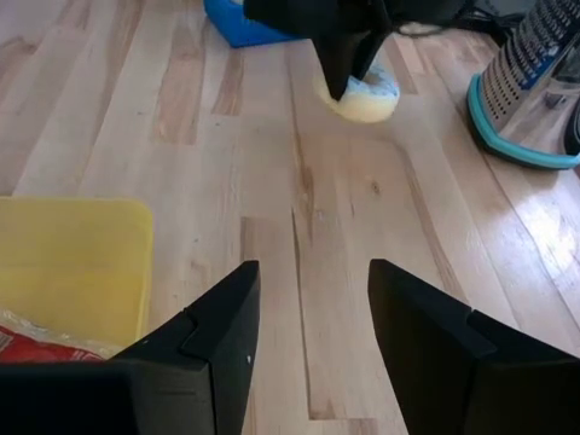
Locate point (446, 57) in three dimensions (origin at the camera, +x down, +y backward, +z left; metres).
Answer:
(-0.232, -0.567, -0.226)

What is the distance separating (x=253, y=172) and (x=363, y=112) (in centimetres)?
11.1

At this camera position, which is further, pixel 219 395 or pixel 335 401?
pixel 335 401

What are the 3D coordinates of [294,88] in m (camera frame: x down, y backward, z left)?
(-0.148, -0.451, -0.004)

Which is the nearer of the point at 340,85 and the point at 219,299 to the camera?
the point at 219,299

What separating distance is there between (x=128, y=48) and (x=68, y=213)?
0.941 ft

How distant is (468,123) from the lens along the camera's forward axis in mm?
472

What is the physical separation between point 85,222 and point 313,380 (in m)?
0.175

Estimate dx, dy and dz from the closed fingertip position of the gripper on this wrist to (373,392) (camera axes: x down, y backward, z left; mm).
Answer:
(98, -151, -46)

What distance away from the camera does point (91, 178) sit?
322mm

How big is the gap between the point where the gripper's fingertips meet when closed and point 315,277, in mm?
199

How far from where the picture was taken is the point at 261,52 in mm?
485

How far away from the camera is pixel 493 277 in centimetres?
33.7

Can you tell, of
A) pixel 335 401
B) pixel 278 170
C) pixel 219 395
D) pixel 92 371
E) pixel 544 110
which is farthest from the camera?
pixel 544 110

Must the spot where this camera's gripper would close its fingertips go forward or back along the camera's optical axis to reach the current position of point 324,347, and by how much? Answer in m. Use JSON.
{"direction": "forward", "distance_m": 0.163}

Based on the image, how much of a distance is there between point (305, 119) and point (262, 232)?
0.158m

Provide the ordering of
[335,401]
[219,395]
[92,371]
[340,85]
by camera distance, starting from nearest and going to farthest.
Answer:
[92,371], [219,395], [335,401], [340,85]

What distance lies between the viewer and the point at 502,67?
44.1cm

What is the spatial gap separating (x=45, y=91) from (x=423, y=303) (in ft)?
1.383

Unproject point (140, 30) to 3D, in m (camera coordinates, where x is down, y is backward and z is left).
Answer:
(-0.225, -0.467, 0.180)

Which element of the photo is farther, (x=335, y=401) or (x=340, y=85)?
(x=340, y=85)

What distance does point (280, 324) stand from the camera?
0.909 feet

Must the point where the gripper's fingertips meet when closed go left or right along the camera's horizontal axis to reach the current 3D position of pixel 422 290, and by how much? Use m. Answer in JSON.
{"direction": "right", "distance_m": 0.019}

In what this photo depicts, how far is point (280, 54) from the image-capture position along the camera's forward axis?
48.9 centimetres

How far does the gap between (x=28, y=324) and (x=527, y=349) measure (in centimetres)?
25.4

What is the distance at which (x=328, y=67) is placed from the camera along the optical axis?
32.6 centimetres

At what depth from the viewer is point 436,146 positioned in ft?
1.424
